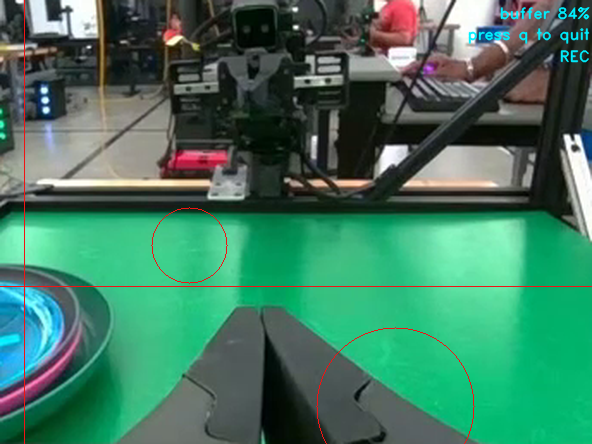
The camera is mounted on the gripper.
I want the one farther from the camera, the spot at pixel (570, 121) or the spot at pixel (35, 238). The spot at pixel (570, 121)
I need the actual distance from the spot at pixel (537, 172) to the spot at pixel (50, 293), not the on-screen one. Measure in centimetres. 66.8 centimetres
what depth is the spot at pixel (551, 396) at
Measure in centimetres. 40.5 centimetres
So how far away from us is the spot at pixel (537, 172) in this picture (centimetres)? 81.9 centimetres
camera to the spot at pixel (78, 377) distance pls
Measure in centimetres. 33.4 centimetres
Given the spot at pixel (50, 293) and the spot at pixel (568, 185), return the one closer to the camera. The spot at pixel (50, 293)
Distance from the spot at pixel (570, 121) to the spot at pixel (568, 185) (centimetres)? 8.3 centimetres
